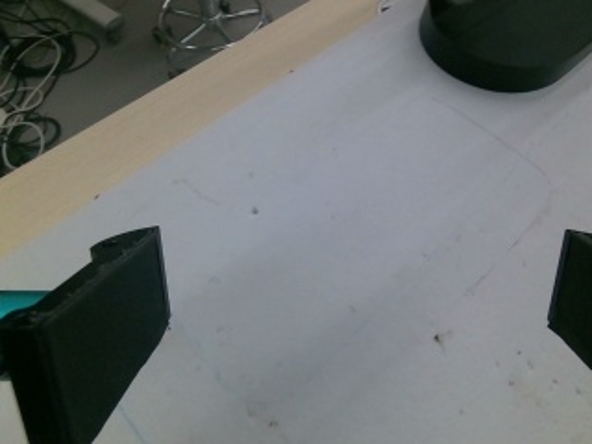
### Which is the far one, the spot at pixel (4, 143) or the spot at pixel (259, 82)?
The spot at pixel (4, 143)

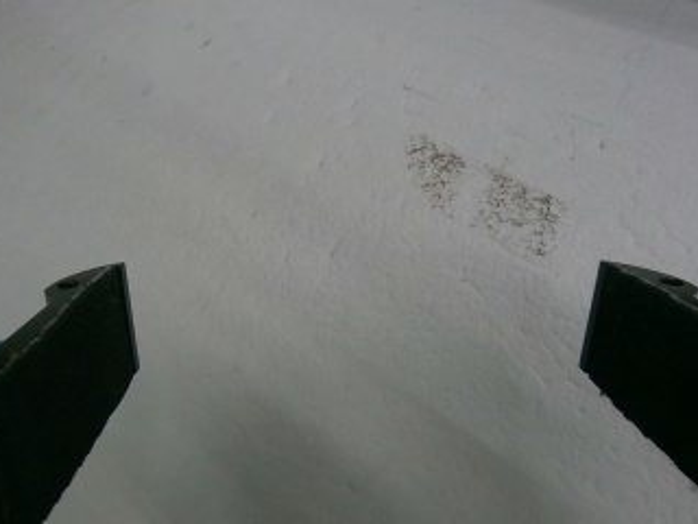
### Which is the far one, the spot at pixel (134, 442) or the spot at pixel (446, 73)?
The spot at pixel (446, 73)

